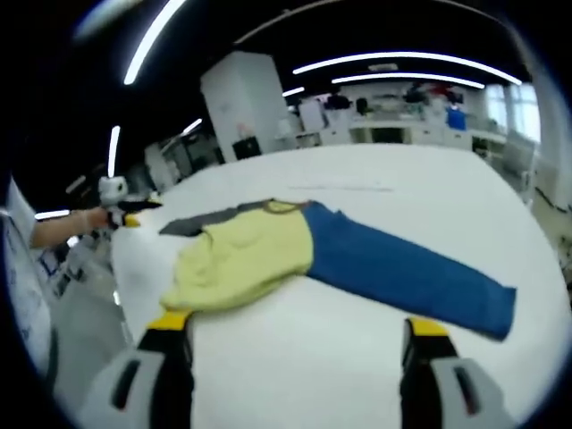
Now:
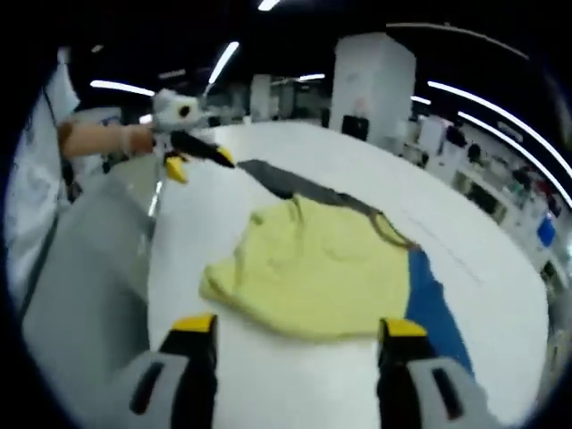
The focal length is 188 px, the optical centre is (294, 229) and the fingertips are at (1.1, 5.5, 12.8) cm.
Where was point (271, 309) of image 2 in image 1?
[211, 300]
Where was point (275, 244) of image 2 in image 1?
[195, 261]
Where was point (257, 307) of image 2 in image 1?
[202, 303]
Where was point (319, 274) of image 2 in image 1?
[234, 262]
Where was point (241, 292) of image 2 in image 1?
[187, 300]
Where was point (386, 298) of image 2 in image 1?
[293, 248]
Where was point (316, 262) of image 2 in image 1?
[228, 256]
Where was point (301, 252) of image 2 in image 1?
[214, 256]
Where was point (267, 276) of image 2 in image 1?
[198, 282]
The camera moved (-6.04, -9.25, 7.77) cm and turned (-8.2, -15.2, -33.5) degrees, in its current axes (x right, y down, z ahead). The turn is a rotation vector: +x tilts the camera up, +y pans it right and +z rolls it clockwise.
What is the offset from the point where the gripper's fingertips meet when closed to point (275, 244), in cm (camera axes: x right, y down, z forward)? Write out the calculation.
Match in image 1: (195, 261)
Lens distortion: too large to triangulate
Estimated depth ≈ 26.2 cm
Right of the camera = (x - centre x) · depth / focal length = (275 - 294) · 26.2 / 188 = -2.6 cm
Down from the camera = (y - centre y) · depth / focal length = (244 - 229) · 26.2 / 188 = 2.1 cm
Offset = (right, down, depth) - fingertips = (-2.6, 2.1, 26.2) - (1.1, 5.5, 12.8) = (-3.7, -3.4, 13.4) cm
Between the fingers? no
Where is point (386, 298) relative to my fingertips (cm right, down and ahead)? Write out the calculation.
Match in image 1: (293, 248)
Lens distortion: too large to triangulate
Estimated depth ≈ 23.0 cm
Right of the camera ≈ 13.0 cm
Down from the camera ≈ 9.6 cm
Offset = (right, down, depth) - fingertips = (13.0, 9.6, 23.0) - (1.1, 5.5, 12.8) = (11.9, 4.1, 10.2) cm
Between the fingers? no
